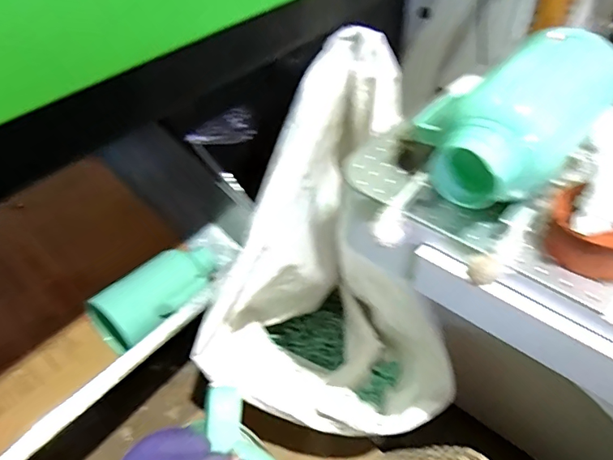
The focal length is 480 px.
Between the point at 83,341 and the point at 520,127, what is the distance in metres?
0.823

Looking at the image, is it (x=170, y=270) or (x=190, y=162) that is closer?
(x=170, y=270)

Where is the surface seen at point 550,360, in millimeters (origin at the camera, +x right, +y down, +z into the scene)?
(253, 136, 497)

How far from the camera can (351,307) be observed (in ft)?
3.576

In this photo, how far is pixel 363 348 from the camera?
975 mm

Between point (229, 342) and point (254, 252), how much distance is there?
0.201 meters

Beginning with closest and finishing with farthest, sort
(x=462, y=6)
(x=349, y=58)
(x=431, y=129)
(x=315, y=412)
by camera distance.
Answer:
1. (x=431, y=129)
2. (x=315, y=412)
3. (x=349, y=58)
4. (x=462, y=6)

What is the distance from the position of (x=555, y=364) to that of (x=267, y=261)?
1.556ft

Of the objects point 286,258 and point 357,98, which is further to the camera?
point 357,98

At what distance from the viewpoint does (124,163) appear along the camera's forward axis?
1.008 meters

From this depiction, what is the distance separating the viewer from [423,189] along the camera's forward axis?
534mm

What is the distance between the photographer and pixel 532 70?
51.8cm

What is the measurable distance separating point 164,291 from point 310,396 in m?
0.314

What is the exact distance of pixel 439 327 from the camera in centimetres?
78.6

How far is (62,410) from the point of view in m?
0.709

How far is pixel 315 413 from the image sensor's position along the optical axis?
2.428 ft

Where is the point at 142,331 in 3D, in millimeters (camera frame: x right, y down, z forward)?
(-283, 176, 824)

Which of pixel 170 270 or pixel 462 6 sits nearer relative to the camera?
pixel 170 270

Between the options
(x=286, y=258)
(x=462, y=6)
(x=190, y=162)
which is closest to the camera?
(x=286, y=258)

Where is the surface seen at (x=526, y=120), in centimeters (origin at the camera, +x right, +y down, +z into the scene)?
(23.0, -11.5, 50.0)

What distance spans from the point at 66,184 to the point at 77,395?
411 millimetres

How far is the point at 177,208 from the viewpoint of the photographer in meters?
1.151

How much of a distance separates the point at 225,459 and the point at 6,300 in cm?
82.2
